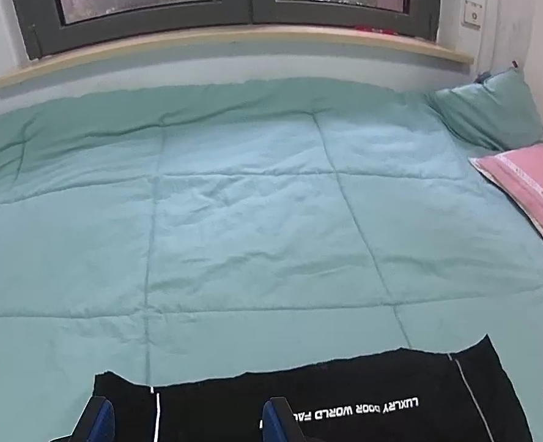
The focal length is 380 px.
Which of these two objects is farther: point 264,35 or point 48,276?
point 264,35

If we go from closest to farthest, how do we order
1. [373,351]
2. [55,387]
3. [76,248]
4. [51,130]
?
[55,387]
[373,351]
[76,248]
[51,130]

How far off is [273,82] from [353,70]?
23.2 centimetres

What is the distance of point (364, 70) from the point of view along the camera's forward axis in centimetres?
97.7

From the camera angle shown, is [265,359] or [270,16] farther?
[270,16]

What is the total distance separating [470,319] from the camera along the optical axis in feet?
1.732

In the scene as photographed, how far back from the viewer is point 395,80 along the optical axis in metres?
1.011

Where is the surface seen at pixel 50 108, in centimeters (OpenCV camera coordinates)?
(-51.7, -30.6, 79.1)

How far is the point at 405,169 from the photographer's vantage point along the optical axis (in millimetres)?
813

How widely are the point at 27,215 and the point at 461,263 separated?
0.818 m

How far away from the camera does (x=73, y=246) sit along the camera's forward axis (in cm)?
57.2

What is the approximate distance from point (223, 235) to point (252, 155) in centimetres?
23.9

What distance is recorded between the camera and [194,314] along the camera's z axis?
19.49 inches

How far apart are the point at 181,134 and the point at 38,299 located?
0.491 meters

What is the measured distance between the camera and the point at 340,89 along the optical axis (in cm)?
95.0

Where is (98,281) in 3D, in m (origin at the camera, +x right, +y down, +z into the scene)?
(-0.262, 0.087, 0.525)

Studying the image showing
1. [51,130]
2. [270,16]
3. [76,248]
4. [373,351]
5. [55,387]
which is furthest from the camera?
[270,16]

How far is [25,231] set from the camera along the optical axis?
1.951 ft

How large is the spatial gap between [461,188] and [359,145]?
25.5 centimetres

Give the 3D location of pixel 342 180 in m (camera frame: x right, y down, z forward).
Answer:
(0.144, -0.085, 0.758)

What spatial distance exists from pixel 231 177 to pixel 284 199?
0.376 feet

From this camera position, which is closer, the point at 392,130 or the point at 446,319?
the point at 446,319

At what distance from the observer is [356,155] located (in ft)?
2.701
